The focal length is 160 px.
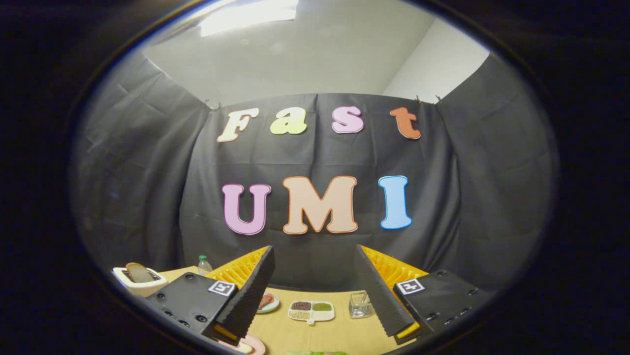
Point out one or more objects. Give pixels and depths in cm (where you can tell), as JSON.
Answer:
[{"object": "small clear glass cup", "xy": [360, 305]}, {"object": "green cap", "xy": [202, 258], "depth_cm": 41.2}, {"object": "cream-white boxy toaster", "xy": [139, 282]}, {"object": "pink-rimmed round plate", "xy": [254, 344]}, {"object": "pale wooden bench", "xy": [320, 335]}, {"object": "white divided tray", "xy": [311, 312]}]

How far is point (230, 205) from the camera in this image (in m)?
0.78

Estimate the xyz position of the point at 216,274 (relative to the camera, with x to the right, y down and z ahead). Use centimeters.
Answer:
(-6.5, 7.1, 7.1)

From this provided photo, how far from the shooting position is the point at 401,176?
75.3cm

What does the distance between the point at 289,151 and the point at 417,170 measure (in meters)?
0.71

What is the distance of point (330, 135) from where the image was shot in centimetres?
87.9

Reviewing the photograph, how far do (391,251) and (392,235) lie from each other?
87mm

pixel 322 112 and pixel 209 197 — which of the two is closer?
pixel 209 197

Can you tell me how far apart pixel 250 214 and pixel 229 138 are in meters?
0.61

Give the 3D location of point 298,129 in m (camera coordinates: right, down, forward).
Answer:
(-0.098, -0.320, 0.913)

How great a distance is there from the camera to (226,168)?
2.857 ft

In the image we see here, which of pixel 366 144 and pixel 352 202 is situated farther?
pixel 366 144

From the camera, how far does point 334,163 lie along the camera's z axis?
809 millimetres

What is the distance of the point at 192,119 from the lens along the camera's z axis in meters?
0.96

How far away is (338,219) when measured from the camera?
70.6 cm

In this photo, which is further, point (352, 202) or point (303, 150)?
point (303, 150)

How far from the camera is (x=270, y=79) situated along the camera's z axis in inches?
68.84

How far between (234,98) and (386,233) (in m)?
2.61
